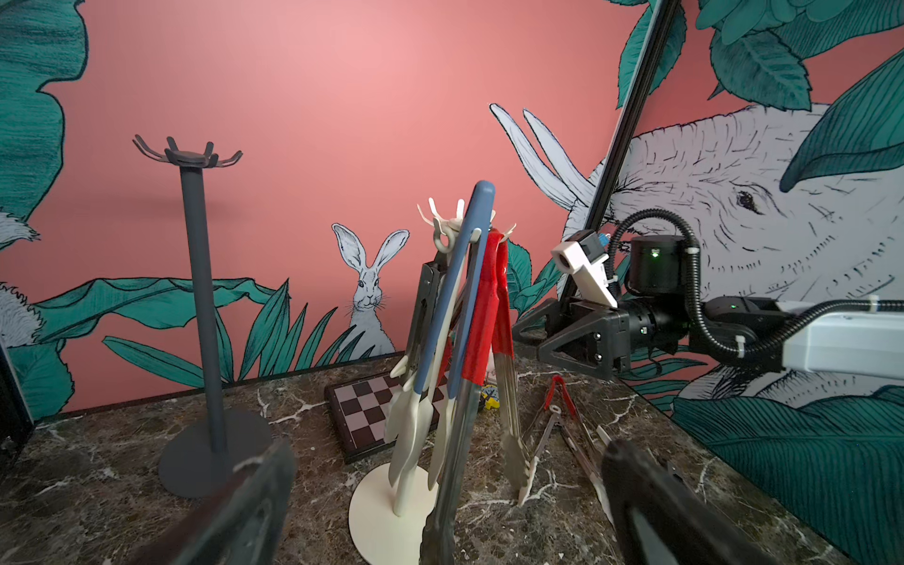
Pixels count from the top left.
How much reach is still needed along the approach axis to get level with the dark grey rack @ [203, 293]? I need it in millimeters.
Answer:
262 millimeters.
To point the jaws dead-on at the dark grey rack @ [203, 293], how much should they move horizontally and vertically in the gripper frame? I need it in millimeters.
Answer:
284 millimeters left, 100 millimeters down.
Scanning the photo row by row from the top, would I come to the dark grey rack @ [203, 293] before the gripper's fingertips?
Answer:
Yes.
